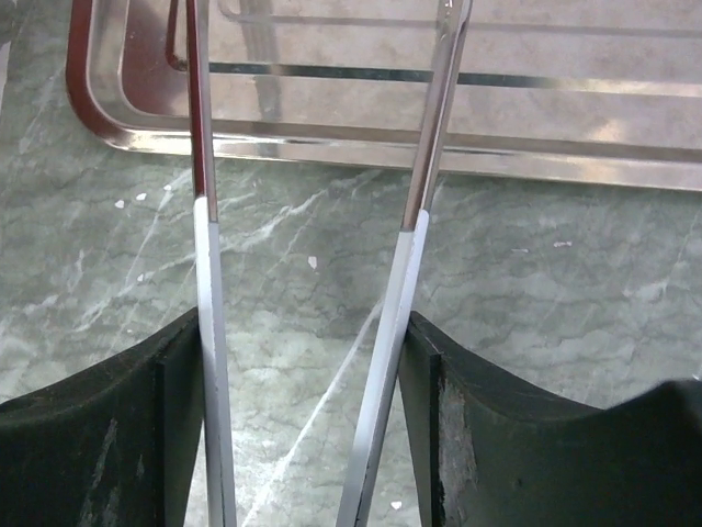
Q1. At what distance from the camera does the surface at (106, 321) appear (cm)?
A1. 21.1 cm

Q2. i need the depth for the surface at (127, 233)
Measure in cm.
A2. 21.1 cm

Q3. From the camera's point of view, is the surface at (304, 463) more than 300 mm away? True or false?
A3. False

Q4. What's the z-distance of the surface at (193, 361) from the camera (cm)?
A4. 12.7 cm

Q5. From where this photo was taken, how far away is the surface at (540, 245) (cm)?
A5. 20.0 cm

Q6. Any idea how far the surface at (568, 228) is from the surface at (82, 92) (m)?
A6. 0.217 m

